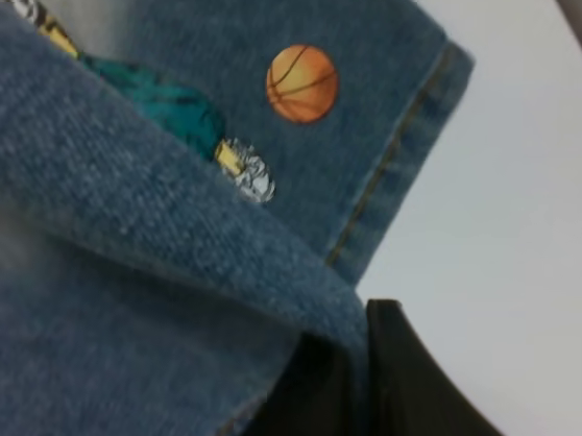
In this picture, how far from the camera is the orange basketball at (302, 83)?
About 10 in.
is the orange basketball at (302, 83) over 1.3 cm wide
Yes.
